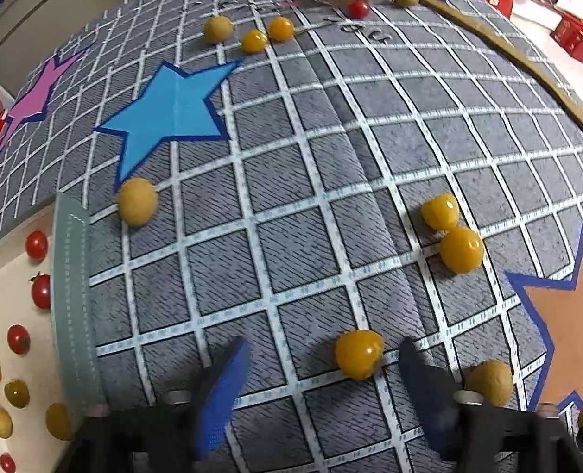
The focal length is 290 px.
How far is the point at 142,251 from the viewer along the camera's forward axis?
148mm

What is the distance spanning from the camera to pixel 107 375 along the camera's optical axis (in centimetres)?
12.7

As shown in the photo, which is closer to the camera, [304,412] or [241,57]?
[304,412]

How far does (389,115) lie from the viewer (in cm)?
16.3

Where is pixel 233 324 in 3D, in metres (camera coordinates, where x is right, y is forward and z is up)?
(-0.029, 0.131, -0.042)

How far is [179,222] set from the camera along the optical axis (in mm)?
151

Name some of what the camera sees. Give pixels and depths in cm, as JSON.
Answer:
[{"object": "yellow cherry tomato", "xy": [358, 353], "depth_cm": 10.9}, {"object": "tan longan", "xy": [491, 380], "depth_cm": 9.2}]

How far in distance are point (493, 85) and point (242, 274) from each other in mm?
246

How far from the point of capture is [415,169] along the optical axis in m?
0.149

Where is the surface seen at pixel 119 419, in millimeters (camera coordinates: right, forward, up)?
(-54, 62, -52)

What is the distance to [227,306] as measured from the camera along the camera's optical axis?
0.134 metres

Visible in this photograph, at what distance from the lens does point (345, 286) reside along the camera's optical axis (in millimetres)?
132

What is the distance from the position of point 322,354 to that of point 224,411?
0.056 metres

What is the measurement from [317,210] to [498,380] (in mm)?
122

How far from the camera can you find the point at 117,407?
4.72 inches

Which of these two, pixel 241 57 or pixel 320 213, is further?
pixel 241 57

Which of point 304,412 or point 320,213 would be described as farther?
point 320,213

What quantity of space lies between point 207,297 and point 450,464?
0.155 meters
